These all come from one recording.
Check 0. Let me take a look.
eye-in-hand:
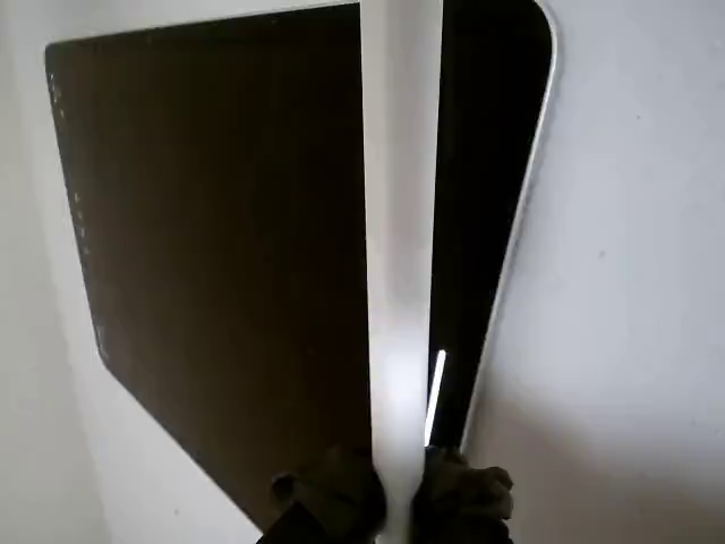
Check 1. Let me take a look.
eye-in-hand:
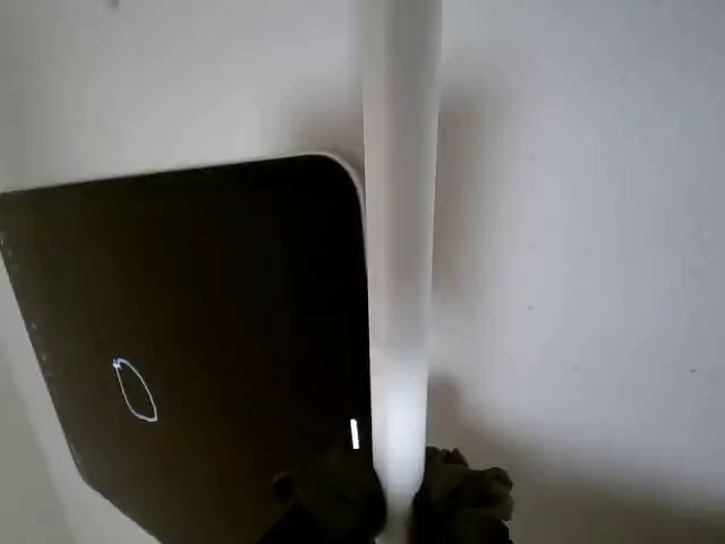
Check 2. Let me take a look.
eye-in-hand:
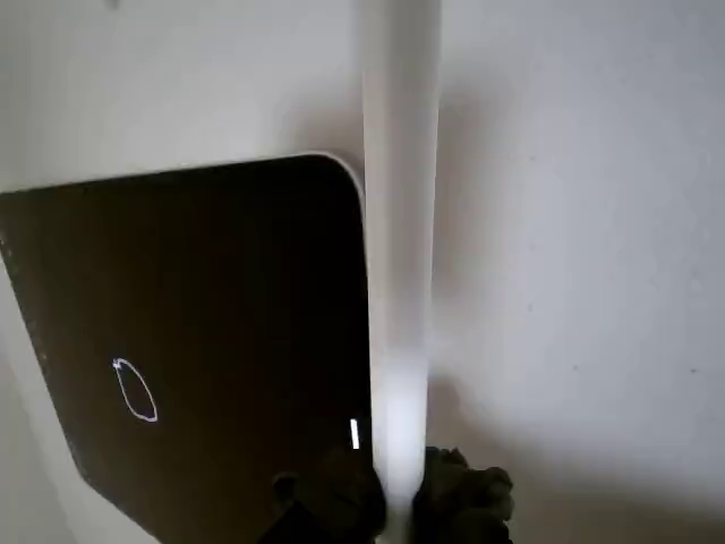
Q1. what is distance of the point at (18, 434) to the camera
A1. 372mm.

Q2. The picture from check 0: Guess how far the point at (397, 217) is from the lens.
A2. 66mm.

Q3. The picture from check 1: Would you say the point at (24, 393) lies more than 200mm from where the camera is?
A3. Yes.

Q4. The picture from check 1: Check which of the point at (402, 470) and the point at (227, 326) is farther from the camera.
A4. The point at (227, 326).

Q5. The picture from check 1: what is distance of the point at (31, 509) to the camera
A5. 385mm.

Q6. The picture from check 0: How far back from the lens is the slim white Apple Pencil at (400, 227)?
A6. 66mm.

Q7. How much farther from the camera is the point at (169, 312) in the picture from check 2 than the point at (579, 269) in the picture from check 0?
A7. 72mm.

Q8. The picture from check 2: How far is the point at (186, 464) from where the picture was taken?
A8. 188mm.

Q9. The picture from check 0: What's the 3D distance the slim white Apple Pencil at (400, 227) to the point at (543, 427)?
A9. 67mm.

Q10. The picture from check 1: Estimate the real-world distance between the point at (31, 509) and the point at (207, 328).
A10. 403mm.

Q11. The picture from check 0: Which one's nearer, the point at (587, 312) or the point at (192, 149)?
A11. The point at (587, 312).

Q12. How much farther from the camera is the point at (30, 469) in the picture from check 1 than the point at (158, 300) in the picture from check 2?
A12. 226mm.

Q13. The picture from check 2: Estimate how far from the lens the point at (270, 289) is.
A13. 116mm.

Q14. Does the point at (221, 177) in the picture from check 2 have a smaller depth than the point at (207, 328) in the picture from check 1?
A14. Yes.

